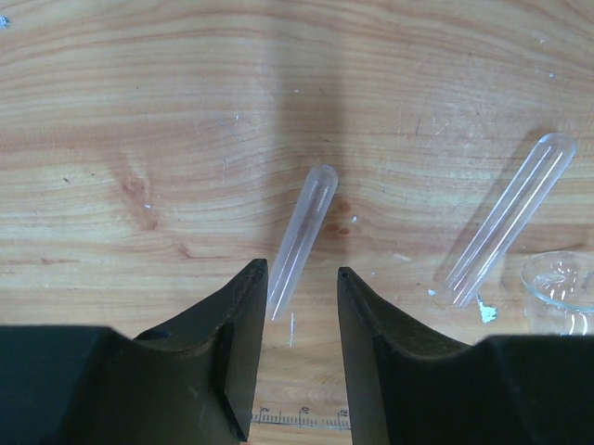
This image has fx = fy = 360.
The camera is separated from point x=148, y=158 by 15.3 centimetres.
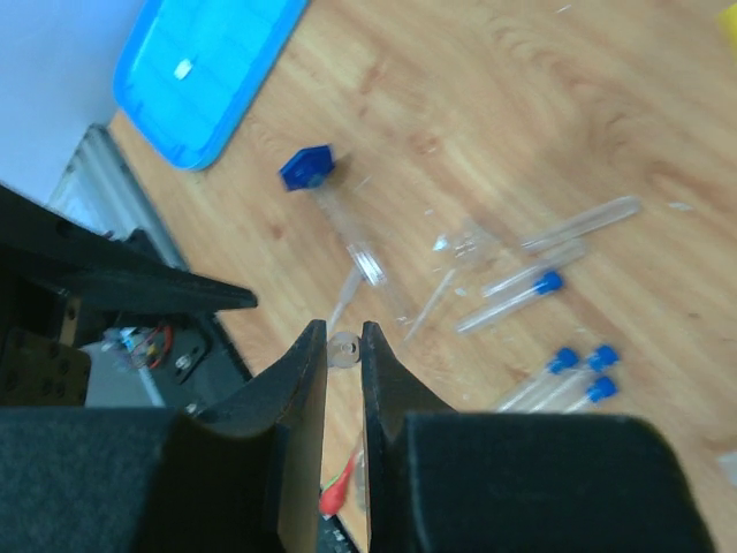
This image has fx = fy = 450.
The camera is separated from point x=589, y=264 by 30.2 centimetres.
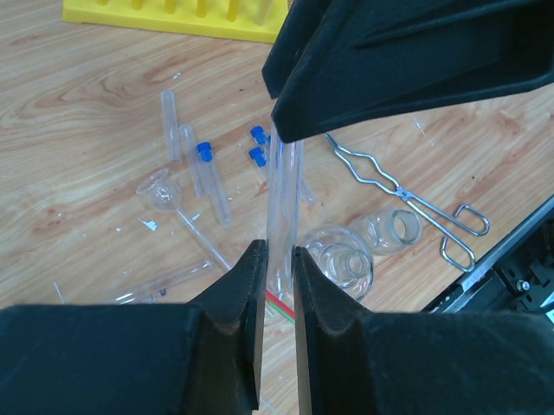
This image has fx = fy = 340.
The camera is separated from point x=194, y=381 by 3.8 centimetres.
